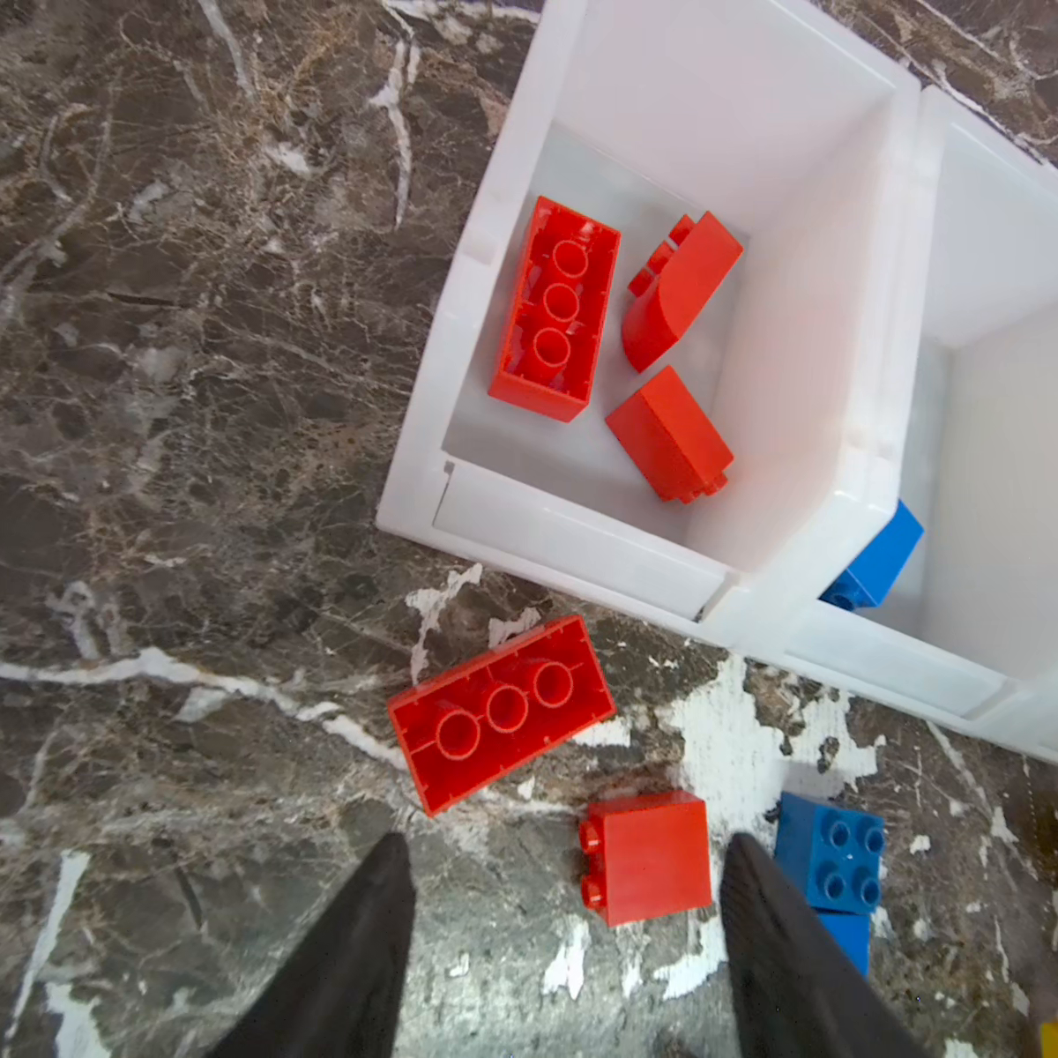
Is the small red square plastic brick at (645, 865) too wide to fit between the fingers when they open to 0.02 m? Reply YES or NO.
Answer: YES.
What displacement of the small red square plastic brick at (645, 865), in camera-frame left/right, up/down and forward/back, would make it coincide with the red oblong brick at (500, 715)? Measure in m.
Answer: Left by 0.046 m; up by 0.049 m; back by 0.012 m.
